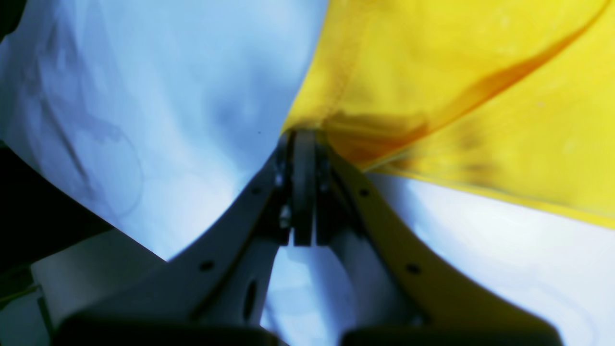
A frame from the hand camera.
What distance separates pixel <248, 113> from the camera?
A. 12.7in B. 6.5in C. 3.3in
B.
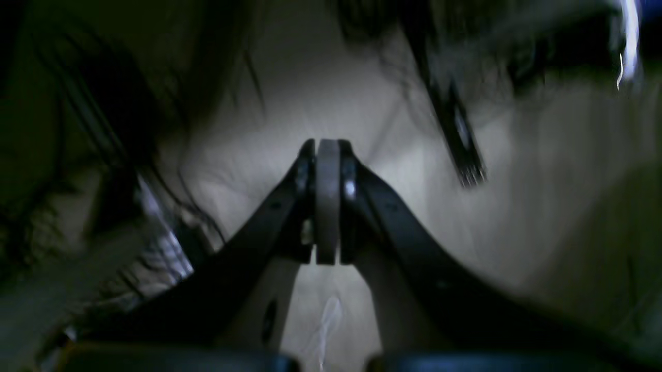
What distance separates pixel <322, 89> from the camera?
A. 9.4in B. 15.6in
B.
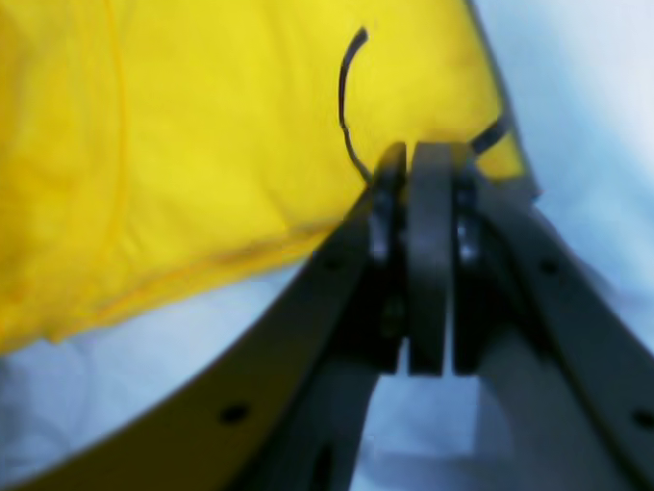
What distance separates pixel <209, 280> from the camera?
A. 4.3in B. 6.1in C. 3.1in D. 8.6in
D.
